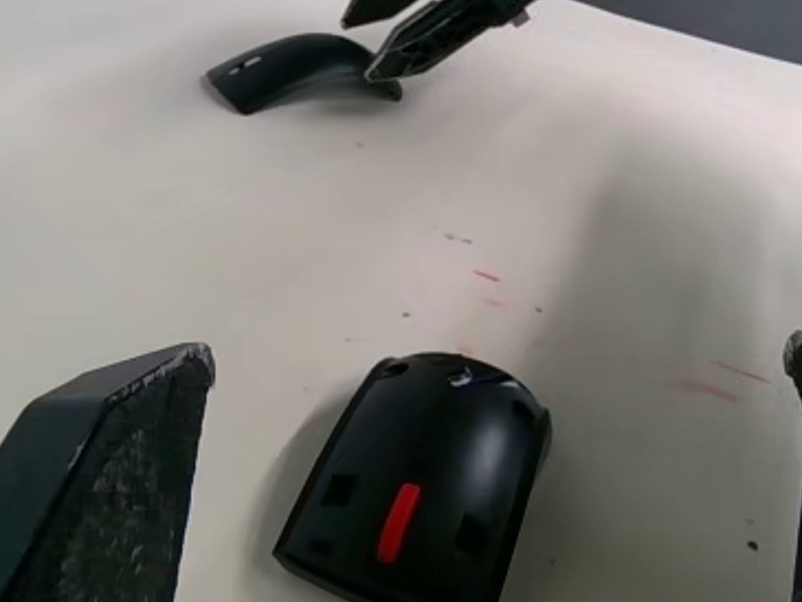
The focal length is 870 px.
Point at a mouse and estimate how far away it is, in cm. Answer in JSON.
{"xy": [403, 524], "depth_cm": 21.5}
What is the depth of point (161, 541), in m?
0.085
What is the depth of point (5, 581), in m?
0.058
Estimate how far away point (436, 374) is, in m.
0.253
